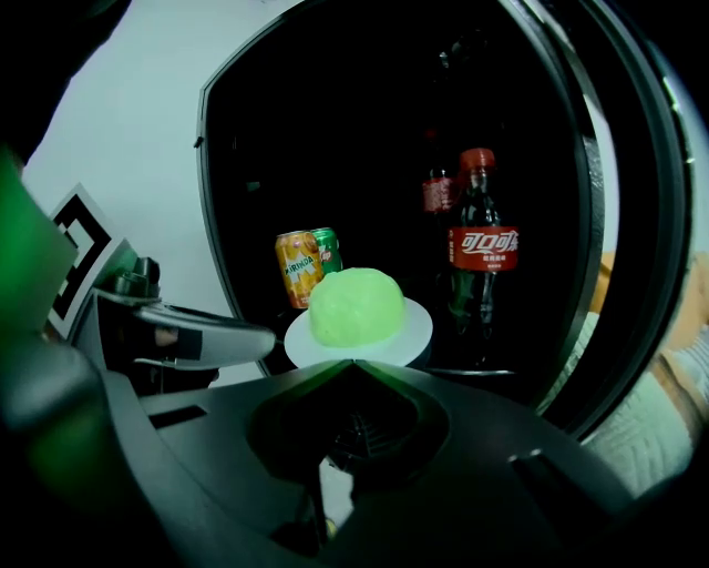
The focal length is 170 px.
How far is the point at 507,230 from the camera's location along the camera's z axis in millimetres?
93

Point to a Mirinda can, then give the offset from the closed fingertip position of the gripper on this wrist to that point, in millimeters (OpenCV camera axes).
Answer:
(301, 263), offset (-69, -77, 122)

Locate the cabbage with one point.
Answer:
(356, 306)

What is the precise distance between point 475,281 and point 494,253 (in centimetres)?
2.7

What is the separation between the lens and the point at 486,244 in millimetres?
102

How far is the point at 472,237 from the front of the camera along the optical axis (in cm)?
10.8

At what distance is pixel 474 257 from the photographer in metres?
0.11

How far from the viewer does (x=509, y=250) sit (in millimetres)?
97

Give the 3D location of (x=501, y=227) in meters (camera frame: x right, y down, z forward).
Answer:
(0.104, -0.037, 0.094)

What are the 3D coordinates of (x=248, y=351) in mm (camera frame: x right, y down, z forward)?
(-88, 59, 119)

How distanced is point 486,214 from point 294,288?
0.24 meters

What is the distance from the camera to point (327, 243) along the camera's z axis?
285mm

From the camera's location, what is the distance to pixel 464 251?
0.12 metres

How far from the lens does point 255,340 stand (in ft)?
0.40

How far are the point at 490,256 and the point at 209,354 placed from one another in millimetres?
218

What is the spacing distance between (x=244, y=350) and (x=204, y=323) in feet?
0.13

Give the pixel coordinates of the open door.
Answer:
(636,200)
